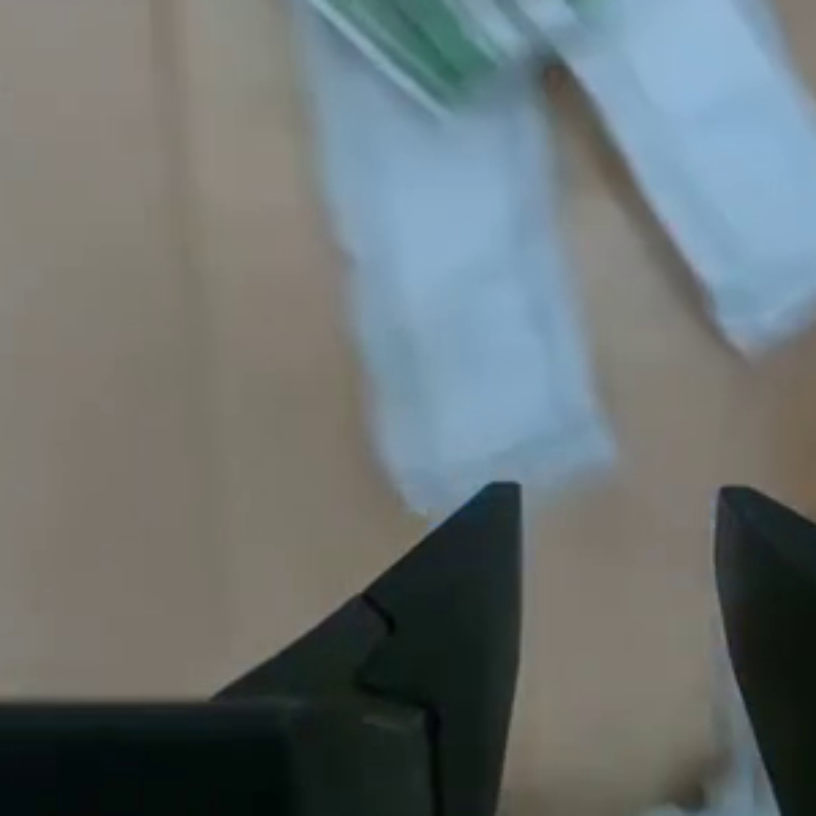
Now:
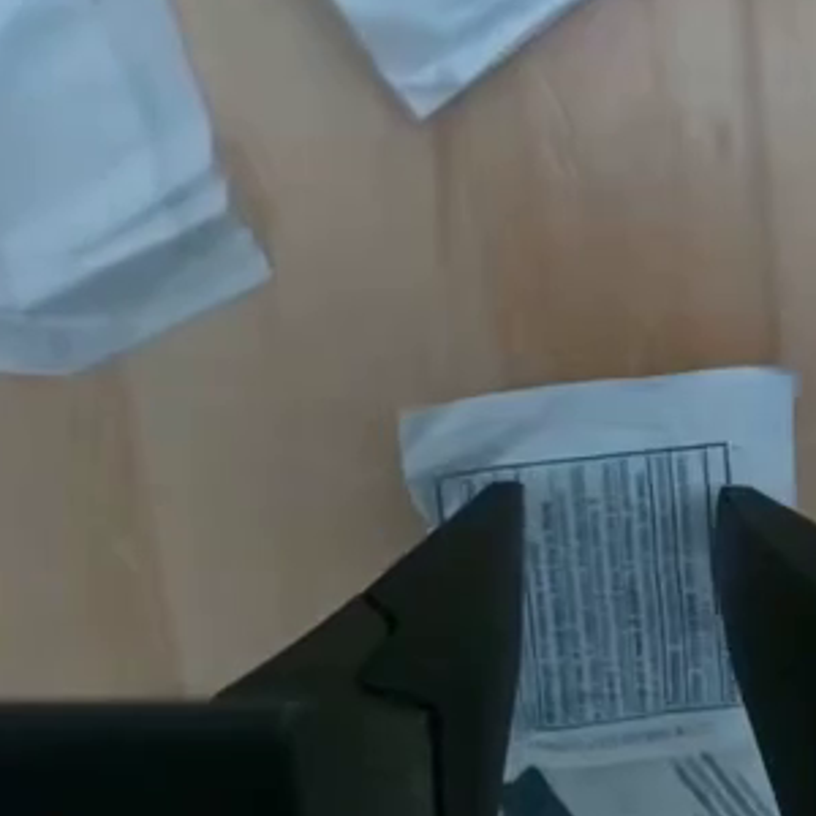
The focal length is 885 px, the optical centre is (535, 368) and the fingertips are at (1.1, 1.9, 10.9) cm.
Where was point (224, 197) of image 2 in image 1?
[590, 401]
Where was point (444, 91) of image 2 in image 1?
[761, 335]
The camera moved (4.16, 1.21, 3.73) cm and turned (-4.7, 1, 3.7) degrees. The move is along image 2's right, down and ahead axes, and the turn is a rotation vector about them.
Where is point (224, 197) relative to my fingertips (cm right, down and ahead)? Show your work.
In image 1: (590, 401)
Lens distortion: small
Corrected for the turn = (590, 401) rotated by (4.7, -1, -3.7) degrees = (574, 325)
Parallax in x = 574 - 224 = 350 px
Pixels from centre = 574 - 535 = 39 px
Depth = (focal length × move right - pixels from centre × move ahead) / parallax = (885 × 4.16 - 39 × 3.73) / 350 = (3681.6 - 145.47) / 350 = 3536.13 / 350 = 10.1 cm
Right of the camera = (x - centre x) × depth / focal length = (224 - 535) × 10.1 / 885 = -3.5 cm
Down from the camera = (y - centre y) × depth / focal length = (197 - 368) × 10.1 / 885 = -2.0 cm
Offset = (right, down, depth) - fingertips = (-3.5, -2.0, 10.1) - (1.1, 1.9, 10.9) = (-4.6, -3.9, -0.8) cm
Between the fingers? no
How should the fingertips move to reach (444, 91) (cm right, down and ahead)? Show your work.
In image 1: (761, 335)
Lens distortion: small
Corrected for the turn = (761, 335) rotated by (4.7, -1, -3.7) degrees = (741, 248)
Parallax in x = 741 - 444 = 297 px
Pixels from centre = 741 - 535 = 206 px
Depth = (focal length × move right - pixels from centre × move ahead) / parallax = (885 × 4.16 - 206 × 3.73) / 297 = (3681.6 - 768.38) / 297 = 2913.22 / 297 = 9.8 cm
Right of the camera = (x - centre x) × depth / focal length = (444 - 535) × 9.8 / 885 = -1.0 cm
Down from the camera = (y - centre y) × depth / focal length = (91 - 368) × 9.8 / 885 = -3.1 cm
Offset = (right, down, depth) - fingertips = (-1.0, -3.1, 9.8) - (1.1, 1.9, 10.9) = (-2.1, -5.0, -1.1) cm
Between the fingers? no
